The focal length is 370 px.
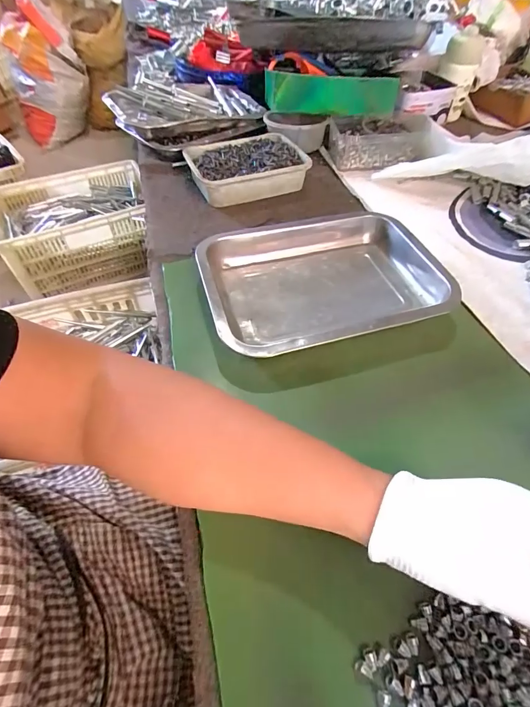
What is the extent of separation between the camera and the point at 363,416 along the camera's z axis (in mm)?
342

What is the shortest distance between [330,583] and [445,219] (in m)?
0.47

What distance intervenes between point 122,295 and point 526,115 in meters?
0.94

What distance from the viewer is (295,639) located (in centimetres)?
24.3

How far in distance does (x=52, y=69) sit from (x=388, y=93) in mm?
1581

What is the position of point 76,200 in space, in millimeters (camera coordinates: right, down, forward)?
(-600, -490, 1160)

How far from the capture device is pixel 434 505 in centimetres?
21.1

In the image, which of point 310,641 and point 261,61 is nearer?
point 310,641

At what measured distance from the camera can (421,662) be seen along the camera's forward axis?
23.0 centimetres

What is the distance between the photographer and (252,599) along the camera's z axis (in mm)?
255

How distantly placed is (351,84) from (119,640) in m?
0.81

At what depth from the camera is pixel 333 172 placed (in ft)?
1.98

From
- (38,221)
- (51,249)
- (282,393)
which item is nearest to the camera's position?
(282,393)

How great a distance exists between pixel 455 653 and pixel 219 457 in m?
0.18

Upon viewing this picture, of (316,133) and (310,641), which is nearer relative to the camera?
(310,641)

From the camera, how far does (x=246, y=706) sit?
226 mm

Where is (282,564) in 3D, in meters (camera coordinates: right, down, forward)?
(0.013, 0.146, 0.264)

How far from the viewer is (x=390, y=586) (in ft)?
0.83

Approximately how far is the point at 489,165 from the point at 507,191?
10.4 cm

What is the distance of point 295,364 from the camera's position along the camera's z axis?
14.46 inches

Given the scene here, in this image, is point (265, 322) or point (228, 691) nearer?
point (228, 691)

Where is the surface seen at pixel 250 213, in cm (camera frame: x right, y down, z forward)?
(-2.2, -21.7, 55.7)

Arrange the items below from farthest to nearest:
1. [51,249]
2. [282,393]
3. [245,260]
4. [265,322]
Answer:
1. [51,249]
2. [245,260]
3. [265,322]
4. [282,393]
